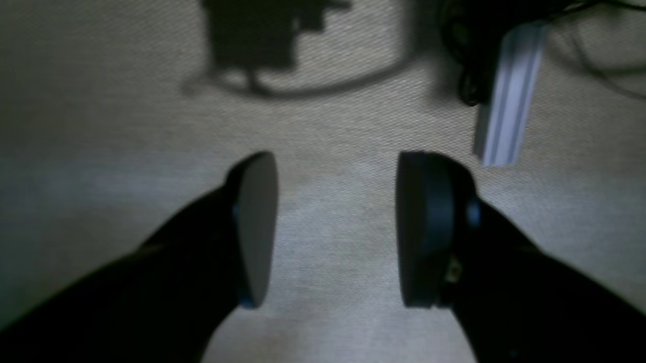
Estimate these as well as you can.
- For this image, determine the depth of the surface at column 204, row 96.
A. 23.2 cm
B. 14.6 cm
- A
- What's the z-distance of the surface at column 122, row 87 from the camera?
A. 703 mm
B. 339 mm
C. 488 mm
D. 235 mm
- D
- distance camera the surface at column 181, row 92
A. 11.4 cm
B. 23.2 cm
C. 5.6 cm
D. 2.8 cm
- B
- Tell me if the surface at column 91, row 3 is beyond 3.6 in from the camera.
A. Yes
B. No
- A
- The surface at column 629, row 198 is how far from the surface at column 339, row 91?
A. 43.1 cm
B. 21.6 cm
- B
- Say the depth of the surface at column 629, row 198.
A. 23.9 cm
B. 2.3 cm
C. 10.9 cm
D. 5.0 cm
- A
